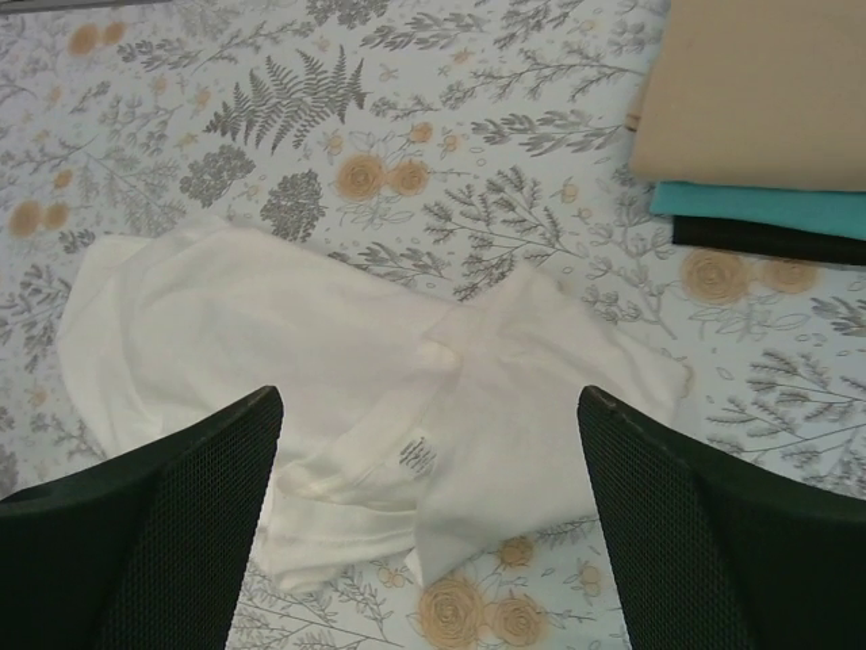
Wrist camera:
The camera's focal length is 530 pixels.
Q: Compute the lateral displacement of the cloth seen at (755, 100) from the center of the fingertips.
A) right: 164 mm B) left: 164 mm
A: A
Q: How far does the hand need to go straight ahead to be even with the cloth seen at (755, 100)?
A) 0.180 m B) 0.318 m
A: A
